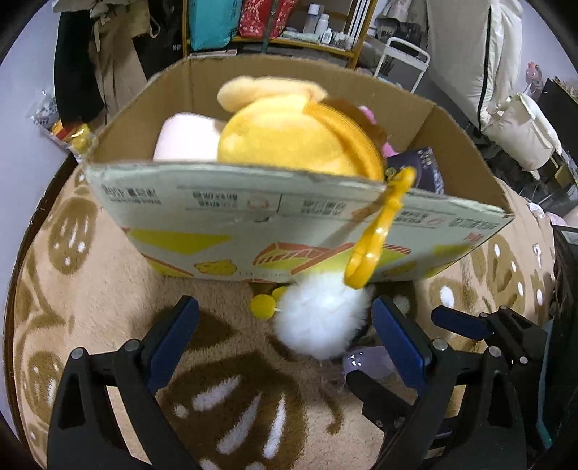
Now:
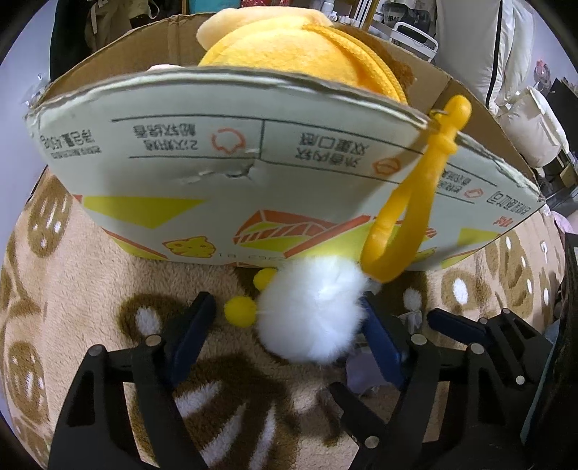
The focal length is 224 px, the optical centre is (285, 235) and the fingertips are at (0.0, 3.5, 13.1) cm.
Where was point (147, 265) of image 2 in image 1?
[175, 282]
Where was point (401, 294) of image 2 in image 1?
[392, 301]
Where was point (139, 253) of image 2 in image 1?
[169, 273]
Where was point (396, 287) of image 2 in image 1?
[387, 296]
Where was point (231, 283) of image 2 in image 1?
[247, 295]
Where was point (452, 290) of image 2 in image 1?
[439, 296]
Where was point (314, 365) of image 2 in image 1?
[316, 362]
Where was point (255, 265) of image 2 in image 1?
[267, 280]
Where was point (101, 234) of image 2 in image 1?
[128, 256]
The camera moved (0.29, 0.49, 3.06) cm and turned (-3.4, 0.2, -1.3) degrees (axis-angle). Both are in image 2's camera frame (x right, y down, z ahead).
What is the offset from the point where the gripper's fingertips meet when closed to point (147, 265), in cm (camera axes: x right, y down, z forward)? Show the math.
Same point in image 1: (175, 282)
Lens distortion: too large to triangulate
Depth ≈ 11.9 cm
Right of the camera ≈ -8.6 cm
Down from the camera ≈ 1.9 cm
Offset = (right, down, depth) - fingertips = (-8.6, 1.9, 11.9) - (0.0, 3.5, 13.1) = (-8.6, -1.6, -1.2) cm
Would closing now pinch that exact spot? no
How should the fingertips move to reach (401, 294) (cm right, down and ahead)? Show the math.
Same point in image 1: (392, 301)
Lens distortion: too large to triangulate
Depth ≈ 14.6 cm
Right of the camera ≈ 8.6 cm
Down from the camera ≈ 4.4 cm
Offset = (right, down, depth) - fingertips = (8.6, 4.4, 14.6) - (0.0, 3.5, 13.1) = (8.6, 0.9, 1.5) cm
Would closing now pinch that exact spot? no
